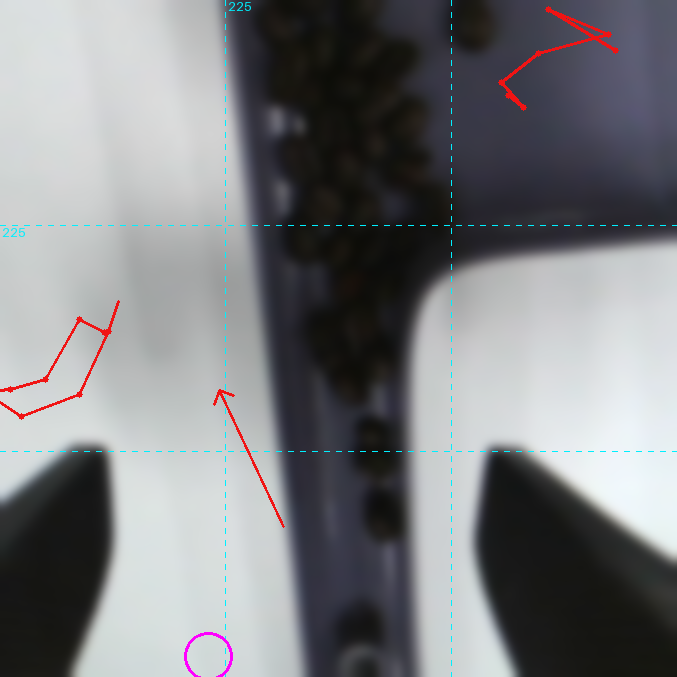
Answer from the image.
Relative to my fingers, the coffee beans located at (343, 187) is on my right.
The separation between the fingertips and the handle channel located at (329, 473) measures 0.06m.
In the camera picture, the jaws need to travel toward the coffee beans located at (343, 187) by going up.
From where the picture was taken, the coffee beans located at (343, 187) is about 0.15m away.
